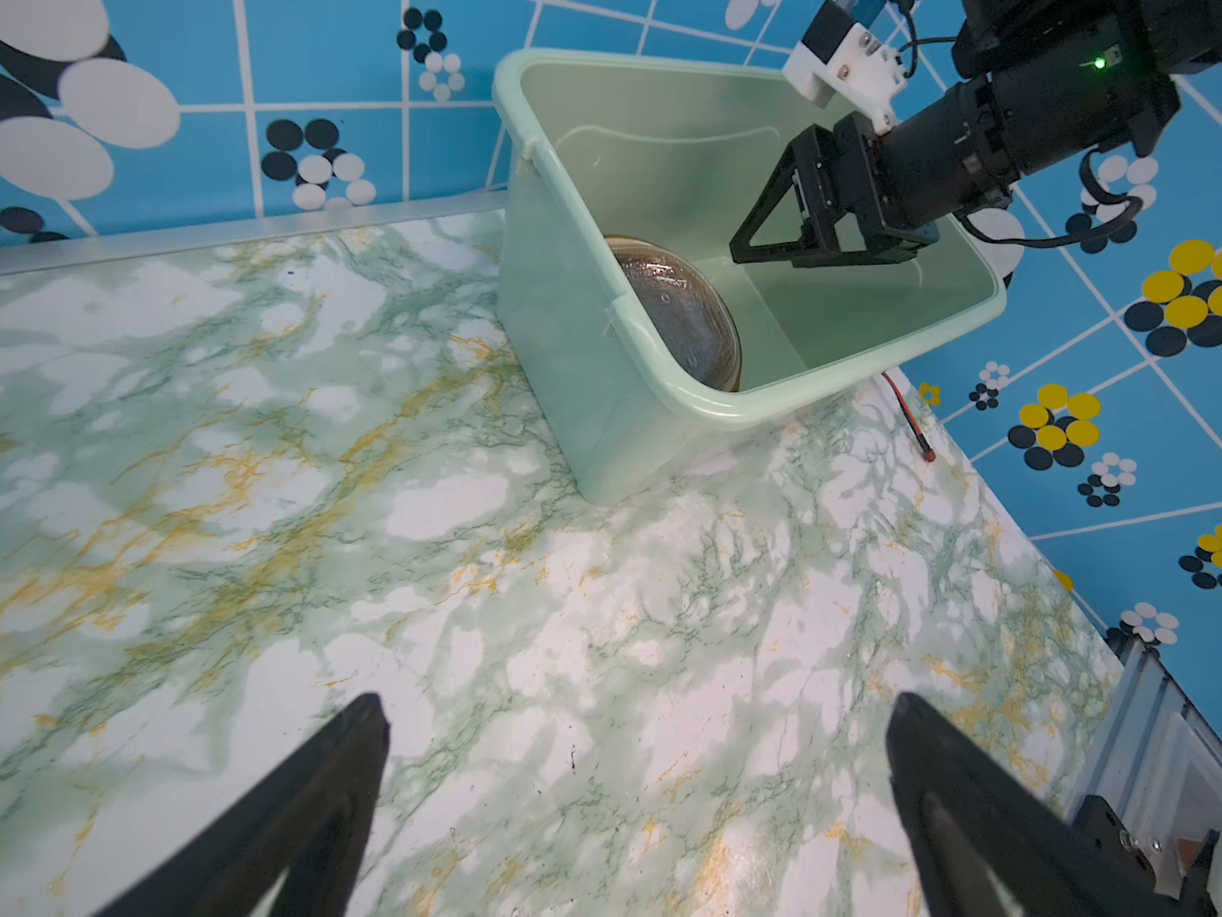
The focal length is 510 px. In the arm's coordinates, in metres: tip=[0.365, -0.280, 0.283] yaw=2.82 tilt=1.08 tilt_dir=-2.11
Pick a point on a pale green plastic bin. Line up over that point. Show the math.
Pale green plastic bin: at (645, 141)
Going straight down, the gripper lands at: (457, 762)
Error right in the picture: about 0.057 m
Error up in the picture: about 0.380 m
Picture right, in the arm's axes = (cos(yaw), sin(yaw)) = (cos(2.82), sin(2.82)) = (-0.949, 0.316)
Picture up, in the arm's axes = (-sin(yaw), cos(yaw)) = (-0.316, -0.949)
Move = error right * picture right + error up * picture up = 0.057 * (-0.949, 0.316) + 0.380 * (-0.316, -0.949) = (-0.174, -0.343) m
New position = tip + move = (0.365, -0.280) + (-0.174, -0.343) = (0.191, -0.623) m
Distance to move = sqrt((-0.174)^2 + (-0.343)^2) = 0.385 m
Already lined up (within 0.02 m)? 0.385 >= 0.02, so no
